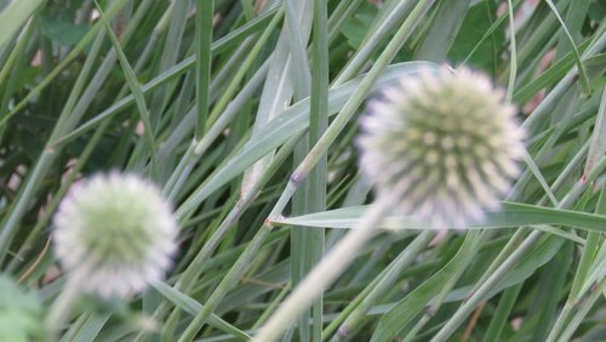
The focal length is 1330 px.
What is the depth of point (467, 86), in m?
0.334
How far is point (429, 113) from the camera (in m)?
0.327
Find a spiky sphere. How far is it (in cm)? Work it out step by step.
Position in the image: (441, 146)
Endpoints: (361, 121), (518, 170)
Apparent size = √((518 − 361)² + (170 − 121)²) = 164 px
Actual size ≈ 4.0 cm
Depth = focal length × actual size ÷ apparent size = 1330 × 4.0 ÷ 164 = 32.4 cm
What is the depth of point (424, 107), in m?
0.328
